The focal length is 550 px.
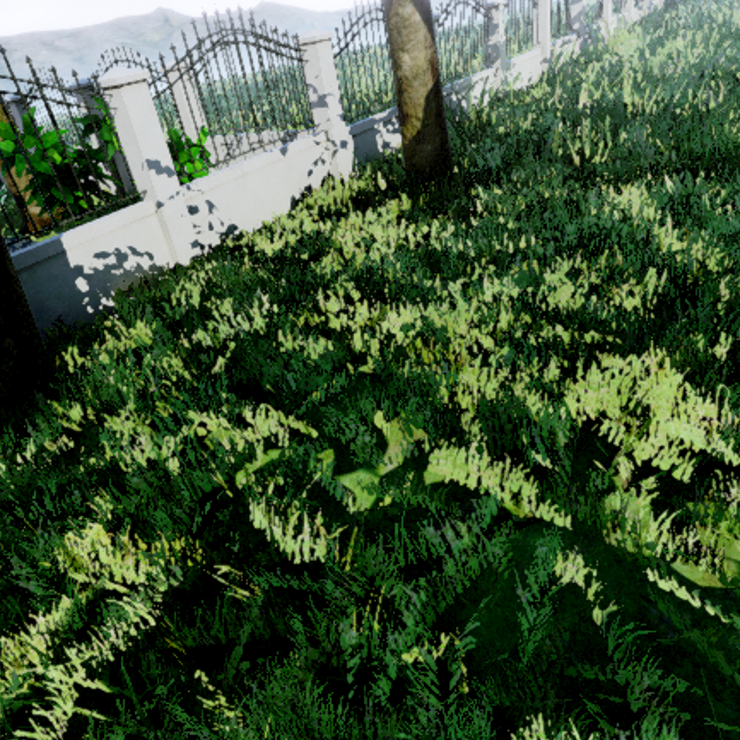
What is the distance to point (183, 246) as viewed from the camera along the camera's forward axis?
6.45 meters

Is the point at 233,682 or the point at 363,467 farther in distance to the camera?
the point at 363,467

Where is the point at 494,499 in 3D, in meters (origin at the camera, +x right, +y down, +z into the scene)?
(0.62, 0.64, 2.85)

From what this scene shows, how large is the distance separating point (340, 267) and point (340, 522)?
3518 millimetres

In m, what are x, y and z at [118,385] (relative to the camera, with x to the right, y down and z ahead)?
(-1.89, 0.10, 4.01)

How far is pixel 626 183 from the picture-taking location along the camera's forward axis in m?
6.12

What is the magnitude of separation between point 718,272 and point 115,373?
4.68 m

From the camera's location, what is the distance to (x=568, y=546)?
117 inches

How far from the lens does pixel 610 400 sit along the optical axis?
3.26m

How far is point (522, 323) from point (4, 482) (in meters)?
3.86

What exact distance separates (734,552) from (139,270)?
5921 millimetres

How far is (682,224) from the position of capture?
5.14 meters

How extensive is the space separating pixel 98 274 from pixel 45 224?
22.4 ft

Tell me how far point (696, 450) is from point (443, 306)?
204 centimetres

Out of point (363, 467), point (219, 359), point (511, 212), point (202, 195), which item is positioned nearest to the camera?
point (363, 467)

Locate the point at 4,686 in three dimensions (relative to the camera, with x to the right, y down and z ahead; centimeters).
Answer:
(-157, 134, 237)

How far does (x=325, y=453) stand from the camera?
3753mm

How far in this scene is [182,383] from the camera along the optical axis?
4.31m

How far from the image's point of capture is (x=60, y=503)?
3.16 metres

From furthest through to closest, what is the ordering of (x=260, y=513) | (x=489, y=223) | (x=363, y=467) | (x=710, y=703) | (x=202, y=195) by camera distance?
(x=202, y=195) → (x=489, y=223) → (x=363, y=467) → (x=260, y=513) → (x=710, y=703)

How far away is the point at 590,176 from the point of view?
21.5ft

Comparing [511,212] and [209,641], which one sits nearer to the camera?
[209,641]

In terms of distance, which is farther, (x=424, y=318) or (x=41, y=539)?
(x=424, y=318)
